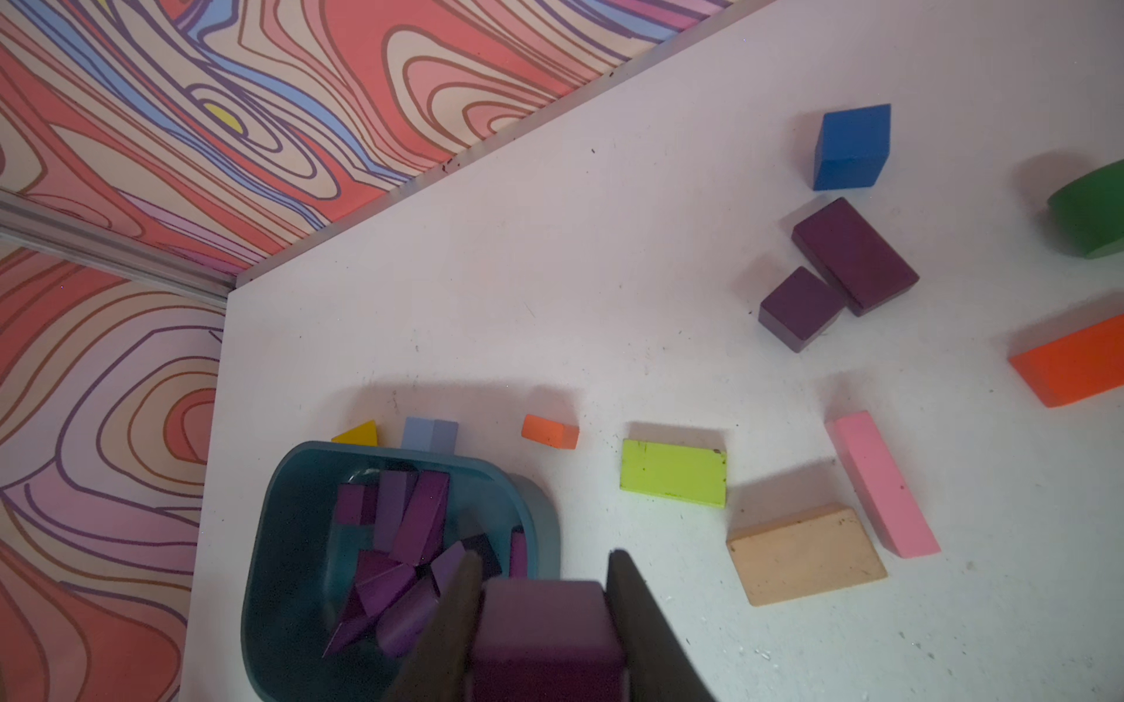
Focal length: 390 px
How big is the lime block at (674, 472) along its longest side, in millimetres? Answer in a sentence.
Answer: Lengthwise, the lime block at (674, 472) comes in at around 60 mm.
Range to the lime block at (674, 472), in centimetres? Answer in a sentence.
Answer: Relative to the camera, the lime block at (674, 472) sits at a depth of 23.7 cm.
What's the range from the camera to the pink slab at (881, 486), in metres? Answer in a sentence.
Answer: In camera coordinates, the pink slab at (881, 486) has a depth of 0.185 m.
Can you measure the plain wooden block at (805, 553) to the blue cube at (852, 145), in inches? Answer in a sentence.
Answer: The actual distance between the plain wooden block at (805, 553) and the blue cube at (852, 145) is close to 8.2 in.
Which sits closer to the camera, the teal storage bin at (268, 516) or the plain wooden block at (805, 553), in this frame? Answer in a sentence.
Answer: In the comparison between the teal storage bin at (268, 516) and the plain wooden block at (805, 553), the closer to the camera is the plain wooden block.
